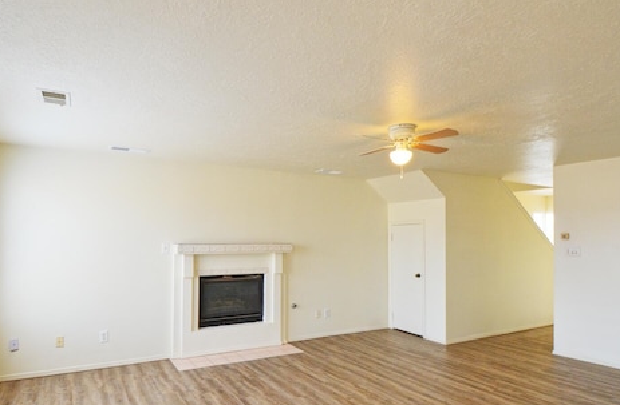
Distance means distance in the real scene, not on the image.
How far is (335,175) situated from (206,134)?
2838 mm

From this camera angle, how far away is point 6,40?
1.85 meters

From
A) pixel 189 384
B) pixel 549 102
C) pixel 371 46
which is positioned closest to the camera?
pixel 371 46

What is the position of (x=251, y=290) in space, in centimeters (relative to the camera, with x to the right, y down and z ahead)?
(-84, 125, 537)

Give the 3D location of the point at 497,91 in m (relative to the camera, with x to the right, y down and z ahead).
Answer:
(1.19, -0.70, 2.73)

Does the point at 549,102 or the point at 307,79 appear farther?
the point at 549,102

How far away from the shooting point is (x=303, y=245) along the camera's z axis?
588 cm

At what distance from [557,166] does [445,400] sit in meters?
3.54

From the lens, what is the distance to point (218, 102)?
9.24 feet

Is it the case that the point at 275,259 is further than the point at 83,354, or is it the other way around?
the point at 275,259

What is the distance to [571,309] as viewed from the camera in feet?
17.5

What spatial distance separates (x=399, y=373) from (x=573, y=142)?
117 inches

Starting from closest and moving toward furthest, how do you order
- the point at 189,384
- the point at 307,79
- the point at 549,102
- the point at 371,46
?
the point at 371,46
the point at 307,79
the point at 549,102
the point at 189,384

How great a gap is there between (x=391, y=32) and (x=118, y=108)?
2.07m

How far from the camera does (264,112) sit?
3078 millimetres

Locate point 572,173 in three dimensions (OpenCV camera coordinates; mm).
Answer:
(3338, -351, 5470)

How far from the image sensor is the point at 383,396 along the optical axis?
12.4ft

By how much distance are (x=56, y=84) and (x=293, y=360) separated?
12.9 feet

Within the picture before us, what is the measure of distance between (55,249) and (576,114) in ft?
16.5

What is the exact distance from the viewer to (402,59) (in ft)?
7.33

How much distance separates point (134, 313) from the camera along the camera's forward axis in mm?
4455

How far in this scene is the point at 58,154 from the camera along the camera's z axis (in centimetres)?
415

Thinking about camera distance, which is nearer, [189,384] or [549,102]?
[549,102]
